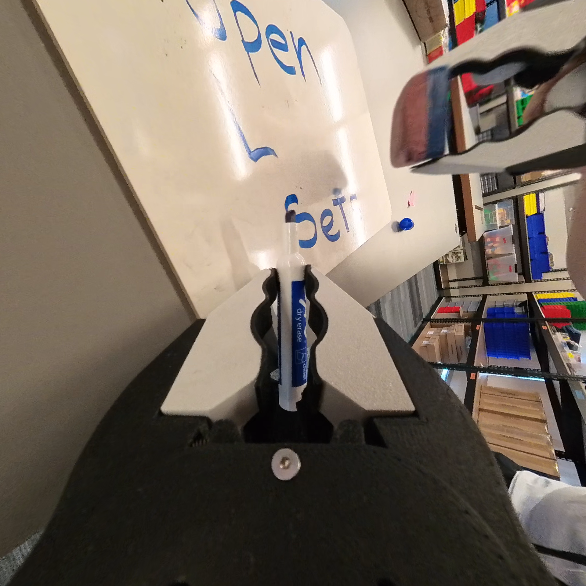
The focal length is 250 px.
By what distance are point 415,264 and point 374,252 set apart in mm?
186

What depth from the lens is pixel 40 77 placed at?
3.26 inches

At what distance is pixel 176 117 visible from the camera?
117mm

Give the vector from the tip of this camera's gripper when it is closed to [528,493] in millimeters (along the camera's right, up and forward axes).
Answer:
(374, -332, 237)

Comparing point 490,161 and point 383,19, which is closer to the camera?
point 490,161

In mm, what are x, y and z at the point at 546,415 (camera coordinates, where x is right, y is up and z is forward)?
(2040, -984, 1979)

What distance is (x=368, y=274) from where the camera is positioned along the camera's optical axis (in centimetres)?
27.7

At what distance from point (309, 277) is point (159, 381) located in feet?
0.254

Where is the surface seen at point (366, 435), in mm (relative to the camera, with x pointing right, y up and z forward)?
(19, -37, 64)

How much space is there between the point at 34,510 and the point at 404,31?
81.1 centimetres

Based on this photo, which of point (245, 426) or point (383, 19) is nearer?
point (245, 426)

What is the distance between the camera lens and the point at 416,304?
3119 millimetres

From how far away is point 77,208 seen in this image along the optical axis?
8.7 centimetres

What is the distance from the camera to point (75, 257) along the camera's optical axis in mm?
86

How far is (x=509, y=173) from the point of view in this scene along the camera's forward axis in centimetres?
18.1

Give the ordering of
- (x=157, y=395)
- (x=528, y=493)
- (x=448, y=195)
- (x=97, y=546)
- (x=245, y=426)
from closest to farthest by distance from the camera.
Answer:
(x=97, y=546), (x=157, y=395), (x=245, y=426), (x=528, y=493), (x=448, y=195)

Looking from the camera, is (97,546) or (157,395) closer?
(97,546)

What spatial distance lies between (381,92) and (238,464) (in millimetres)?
475

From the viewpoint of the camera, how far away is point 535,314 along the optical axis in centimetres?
281.5

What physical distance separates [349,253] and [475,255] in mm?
4910

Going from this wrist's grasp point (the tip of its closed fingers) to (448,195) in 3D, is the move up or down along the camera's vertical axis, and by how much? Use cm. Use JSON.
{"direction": "up", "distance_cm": 30.4}

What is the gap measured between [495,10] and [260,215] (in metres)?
5.303

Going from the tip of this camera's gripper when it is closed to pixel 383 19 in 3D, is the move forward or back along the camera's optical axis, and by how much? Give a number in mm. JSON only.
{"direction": "forward", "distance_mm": 249}

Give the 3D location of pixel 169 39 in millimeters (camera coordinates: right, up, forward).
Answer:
(-59, 122, 118)

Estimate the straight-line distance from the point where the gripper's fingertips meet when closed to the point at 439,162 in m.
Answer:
0.154

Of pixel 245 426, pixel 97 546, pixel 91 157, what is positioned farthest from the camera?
pixel 245 426

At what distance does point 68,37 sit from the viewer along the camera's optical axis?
89mm
